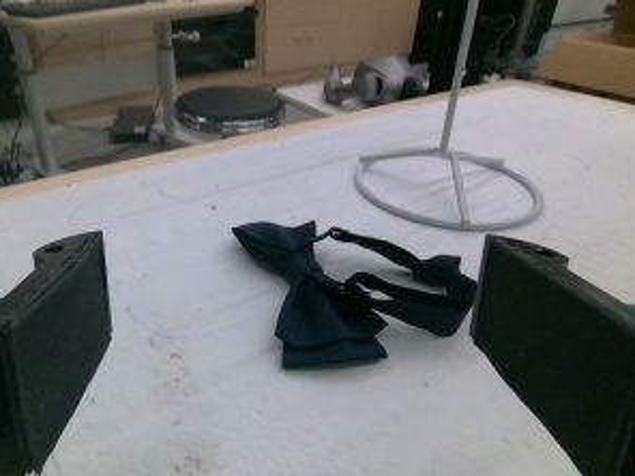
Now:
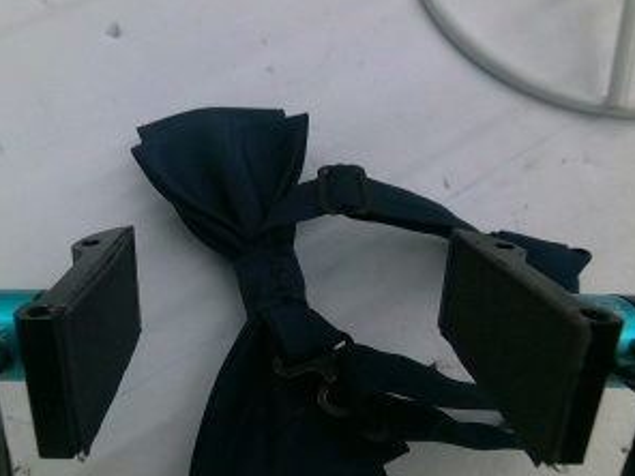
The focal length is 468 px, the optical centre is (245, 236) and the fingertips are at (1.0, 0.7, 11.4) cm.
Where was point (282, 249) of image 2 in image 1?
[309, 252]
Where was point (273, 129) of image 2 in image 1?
[299, 224]
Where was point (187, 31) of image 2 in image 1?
[250, 207]
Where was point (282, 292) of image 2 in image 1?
[312, 267]
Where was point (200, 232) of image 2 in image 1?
[267, 258]
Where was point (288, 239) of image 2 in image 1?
[311, 248]
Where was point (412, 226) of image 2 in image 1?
[382, 251]
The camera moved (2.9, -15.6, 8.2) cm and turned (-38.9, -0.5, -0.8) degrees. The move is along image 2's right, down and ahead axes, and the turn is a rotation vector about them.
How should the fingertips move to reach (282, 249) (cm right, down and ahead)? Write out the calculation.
Match in image 1: (309, 252)
Lens distortion: small
Corrected for the turn = (309, 252) rotated by (38.9, 0.5, 0.8) degrees = (332, -115)
Disparity in y = -115 - 249 = -364 px
Pixels from centre = -115 - 236 = -351 px
Depth = (focal length * move down - pixels from centre * move ahead) / disparity = (468 * (-15.6) - (-351) * 8.2) / (-364) = (-7300.8 - (-2878.2)) / (-364) = -4422.6 / (-364) = 12.2 cm
Right of the camera = (x - centre x) * depth / focal length = (282 - 245) * 12.2 / 468 = 1.0 cm
Down from the camera = (y - centre y) * depth / focal length = (249 - 236) * 12.2 / 468 = 0.3 cm
From the fingertips = (right, down, depth) - fingertips = (1.0, 0.3, 12.2) - (1.0, 0.7, 11.4) = (0.0, -0.4, 0.8) cm
Between the fingers? maybe
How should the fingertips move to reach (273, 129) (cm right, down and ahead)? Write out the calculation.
Match in image 1: (299, 224)
Lens distortion: small
Corrected for the turn = (299, 224) rotated by (38.9, 0.5, 0.8) degrees = (324, -161)
Disparity in y = -161 - 129 = -290 px
Pixels from centre = -161 - 236 = -397 px
Depth = (focal length * move down - pixels from centre * move ahead) / disparity = (468 * (-15.6) - (-397) * 8.2) / (-290) = (-7300.8 - (-3255.4)) / (-290) = -4045.4 / (-290) = 13.9 cm
Right of the camera = (x - centre x) * depth / focal length = (273 - 245) * 13.9 / 468 = 0.8 cm
Down from the camera = (y - centre y) * depth / focal length = (129 - 236) * 13.9 / 468 = -3.2 cm
From the fingertips = (right, down, depth) - fingertips = (0.8, -3.2, 13.9) - (1.0, 0.7, 11.4) = (-0.2, -3.9, 2.5) cm
Between the fingers? no
